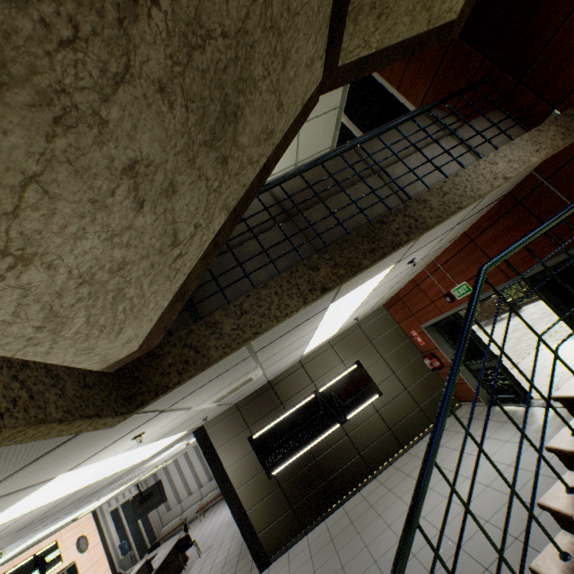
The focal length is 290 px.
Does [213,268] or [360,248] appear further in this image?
[213,268]

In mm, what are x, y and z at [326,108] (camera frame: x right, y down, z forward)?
(771, -3536, 5672)

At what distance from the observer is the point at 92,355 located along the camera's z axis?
1562 millimetres

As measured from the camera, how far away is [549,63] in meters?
2.92

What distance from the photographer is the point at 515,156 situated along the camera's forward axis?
2.68m

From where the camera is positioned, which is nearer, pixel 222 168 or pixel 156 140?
pixel 156 140

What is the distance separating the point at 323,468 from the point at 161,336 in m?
6.64

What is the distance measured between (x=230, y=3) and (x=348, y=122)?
548 cm

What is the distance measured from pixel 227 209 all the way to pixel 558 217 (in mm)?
2700

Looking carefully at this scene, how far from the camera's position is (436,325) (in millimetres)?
7227

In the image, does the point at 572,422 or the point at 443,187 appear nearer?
the point at 572,422

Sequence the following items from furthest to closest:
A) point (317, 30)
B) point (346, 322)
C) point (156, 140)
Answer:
1. point (346, 322)
2. point (317, 30)
3. point (156, 140)

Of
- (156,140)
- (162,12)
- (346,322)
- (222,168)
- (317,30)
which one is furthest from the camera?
(346,322)

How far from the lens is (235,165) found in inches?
77.2

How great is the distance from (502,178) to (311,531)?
772 cm

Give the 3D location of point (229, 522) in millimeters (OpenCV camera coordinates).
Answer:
(-2271, 9241, 11266)

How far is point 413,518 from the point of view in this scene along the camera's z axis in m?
1.60

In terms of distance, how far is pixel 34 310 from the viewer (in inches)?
41.4

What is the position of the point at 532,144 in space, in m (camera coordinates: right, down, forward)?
(2.34, -1.36, 2.74)

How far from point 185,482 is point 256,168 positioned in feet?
65.8

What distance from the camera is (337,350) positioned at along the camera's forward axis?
804 cm

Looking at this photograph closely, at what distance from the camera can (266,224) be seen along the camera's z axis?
2762 millimetres

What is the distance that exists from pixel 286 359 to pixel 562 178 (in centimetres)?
470
